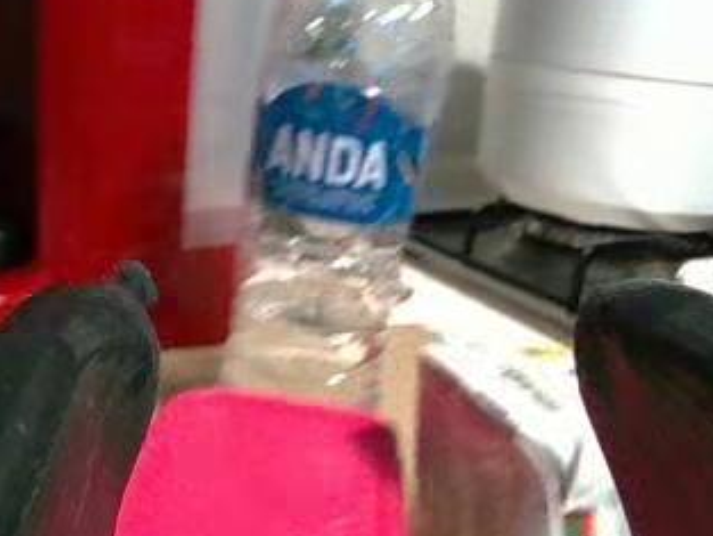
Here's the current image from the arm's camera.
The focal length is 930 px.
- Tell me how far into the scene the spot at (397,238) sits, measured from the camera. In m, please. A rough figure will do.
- That's 0.33 metres.
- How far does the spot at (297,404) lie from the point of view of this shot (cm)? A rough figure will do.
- I'd estimate 25 centimetres.
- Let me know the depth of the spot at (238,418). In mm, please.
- Approximately 235 millimetres.
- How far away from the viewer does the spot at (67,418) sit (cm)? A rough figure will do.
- The spot at (67,418) sits about 7 centimetres away.
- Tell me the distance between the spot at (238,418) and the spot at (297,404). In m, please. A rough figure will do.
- 0.02 metres or so.
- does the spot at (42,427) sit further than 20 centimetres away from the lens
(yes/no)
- no
